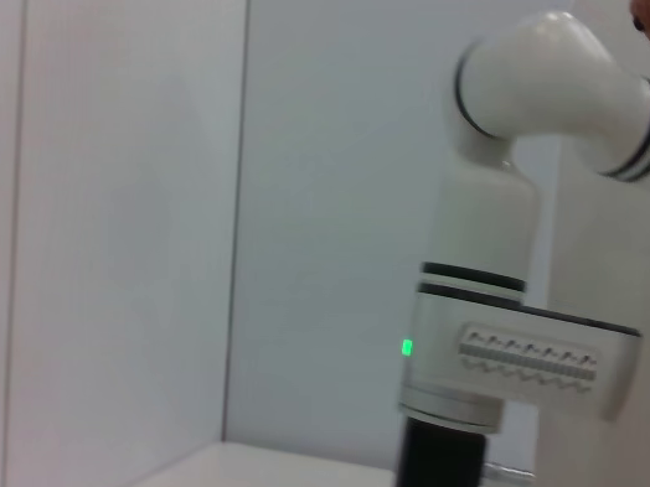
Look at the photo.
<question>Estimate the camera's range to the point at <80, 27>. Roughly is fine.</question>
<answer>Its depth is about 641 millimeters.</answer>
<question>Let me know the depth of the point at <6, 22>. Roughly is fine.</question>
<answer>I'd say 558 millimeters.</answer>
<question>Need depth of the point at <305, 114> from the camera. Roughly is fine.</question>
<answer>Depth: 949 millimeters.</answer>
